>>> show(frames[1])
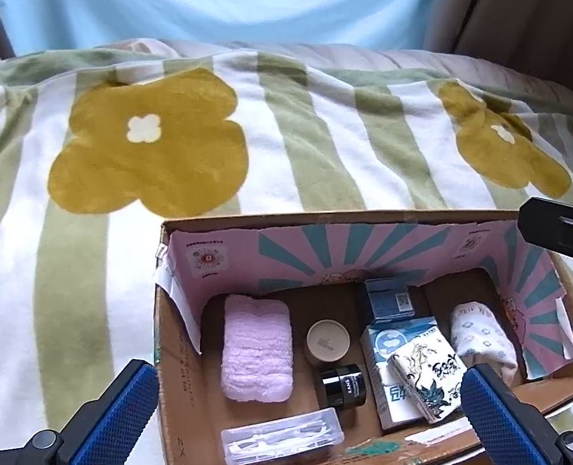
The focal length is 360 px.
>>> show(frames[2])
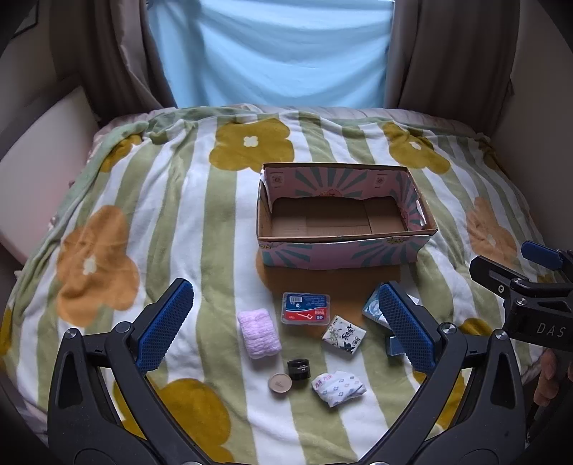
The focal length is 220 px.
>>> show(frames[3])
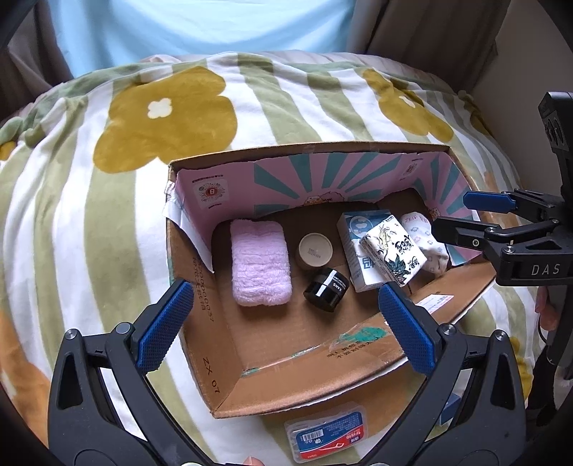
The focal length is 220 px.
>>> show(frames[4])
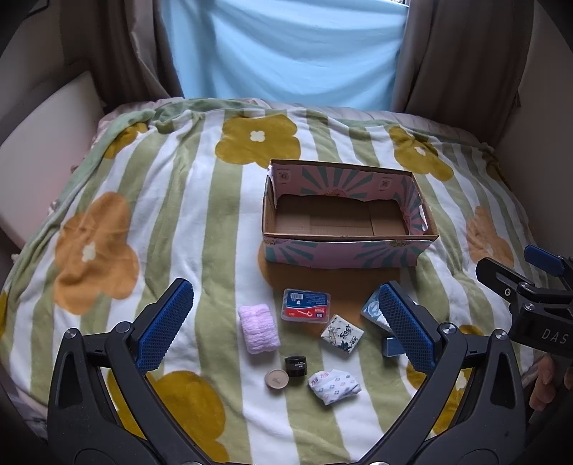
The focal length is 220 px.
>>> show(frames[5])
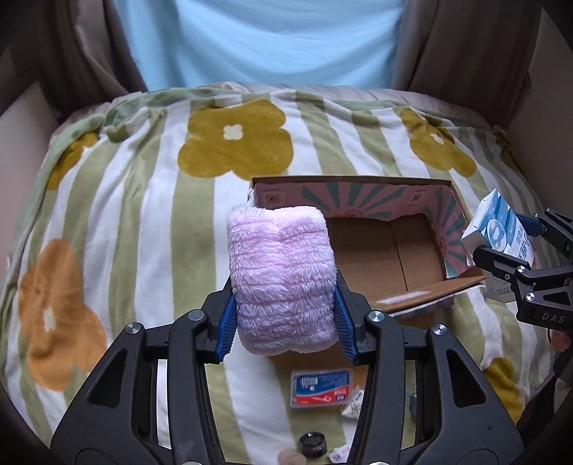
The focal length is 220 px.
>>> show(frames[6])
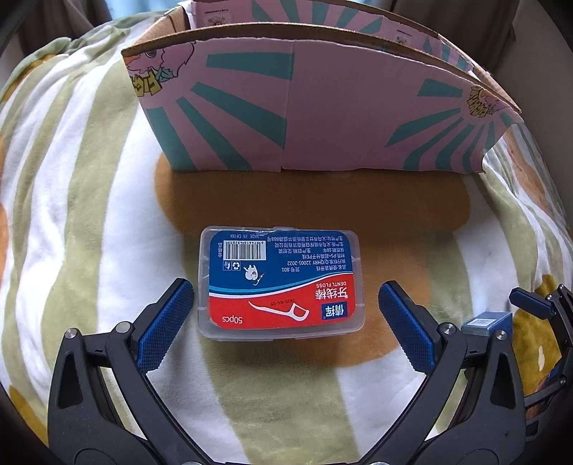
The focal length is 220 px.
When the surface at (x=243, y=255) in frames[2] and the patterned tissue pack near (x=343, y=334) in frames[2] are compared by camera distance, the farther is the surface at (x=243, y=255) in frames[2].
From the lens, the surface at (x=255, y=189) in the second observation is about 20.4 inches away.
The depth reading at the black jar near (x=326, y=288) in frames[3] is 7.6 inches.
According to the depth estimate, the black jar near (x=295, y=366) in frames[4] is 11.5 inches from the camera.
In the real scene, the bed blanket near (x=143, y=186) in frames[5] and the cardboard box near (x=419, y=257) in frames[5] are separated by 20.4 inches, point to point.
